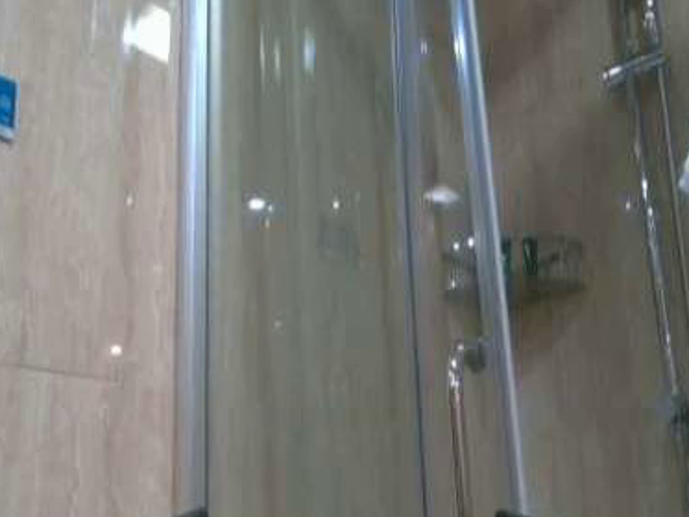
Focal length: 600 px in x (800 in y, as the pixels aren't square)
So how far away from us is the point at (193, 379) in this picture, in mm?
It's roughly 819 millimeters from the lens.

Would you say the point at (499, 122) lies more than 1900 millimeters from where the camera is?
no

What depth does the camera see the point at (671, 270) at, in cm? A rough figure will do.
Somewhere near 112 centimeters.

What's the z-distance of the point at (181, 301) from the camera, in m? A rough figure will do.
It's roughly 0.85 meters from the lens.

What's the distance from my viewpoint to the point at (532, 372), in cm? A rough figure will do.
Somewhere near 131 centimeters.

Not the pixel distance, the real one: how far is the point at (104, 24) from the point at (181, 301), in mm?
I get 316 millimeters.

